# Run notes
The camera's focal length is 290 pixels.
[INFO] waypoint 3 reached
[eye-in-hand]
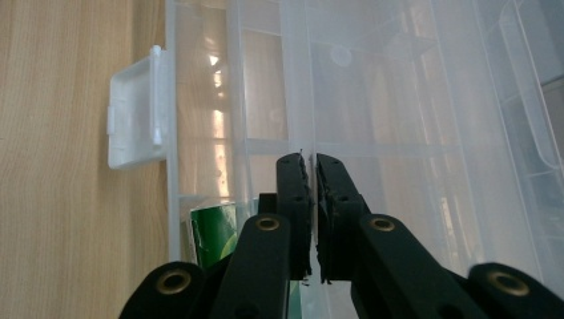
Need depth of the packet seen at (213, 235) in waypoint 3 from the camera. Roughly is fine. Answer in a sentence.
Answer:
The camera sees the packet seen at (213, 235) in waypoint 3 at a depth of 17 centimeters.
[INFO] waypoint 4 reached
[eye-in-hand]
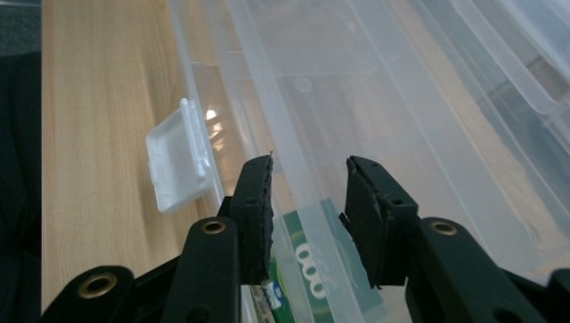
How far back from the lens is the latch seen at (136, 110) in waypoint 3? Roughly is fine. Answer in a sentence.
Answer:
The depth of the latch seen at (136, 110) in waypoint 3 is 19 centimeters.
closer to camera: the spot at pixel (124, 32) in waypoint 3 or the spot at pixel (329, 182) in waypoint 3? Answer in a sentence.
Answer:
Of the spot at pixel (124, 32) in waypoint 3 and the spot at pixel (329, 182) in waypoint 3, the one in front from the camera's view is the spot at pixel (329, 182) in waypoint 3.
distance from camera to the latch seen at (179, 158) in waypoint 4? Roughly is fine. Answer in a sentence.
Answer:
Looking through the camera, the latch seen at (179, 158) in waypoint 4 is about 21 centimeters away.
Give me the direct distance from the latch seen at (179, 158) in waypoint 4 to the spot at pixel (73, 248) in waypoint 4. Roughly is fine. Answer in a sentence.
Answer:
The vector from the latch seen at (179, 158) in waypoint 4 to the spot at pixel (73, 248) in waypoint 4 has a length of 12 centimeters.
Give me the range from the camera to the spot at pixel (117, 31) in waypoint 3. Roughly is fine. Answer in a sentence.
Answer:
The spot at pixel (117, 31) in waypoint 3 is at a depth of 26 centimeters.
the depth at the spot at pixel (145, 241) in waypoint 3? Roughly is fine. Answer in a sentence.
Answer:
From where the picture was taken, the spot at pixel (145, 241) in waypoint 3 is about 23 centimeters away.
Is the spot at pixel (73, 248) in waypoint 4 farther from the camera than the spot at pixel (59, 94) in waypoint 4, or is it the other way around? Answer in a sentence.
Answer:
Of the two, the spot at pixel (73, 248) in waypoint 4 and the spot at pixel (59, 94) in waypoint 4, the farther is the spot at pixel (59, 94) in waypoint 4.
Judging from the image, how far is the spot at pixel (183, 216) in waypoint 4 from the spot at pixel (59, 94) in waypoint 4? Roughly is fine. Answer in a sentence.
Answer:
Measured point to point, the spot at pixel (183, 216) in waypoint 4 and the spot at pixel (59, 94) in waypoint 4 are 17 centimeters apart.
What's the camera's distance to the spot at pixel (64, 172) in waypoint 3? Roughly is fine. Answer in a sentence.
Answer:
The spot at pixel (64, 172) in waypoint 3 has a depth from the camera of 22 centimeters.
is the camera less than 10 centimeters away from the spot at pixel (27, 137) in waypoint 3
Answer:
No.
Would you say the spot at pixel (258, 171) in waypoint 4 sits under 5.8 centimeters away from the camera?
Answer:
No.
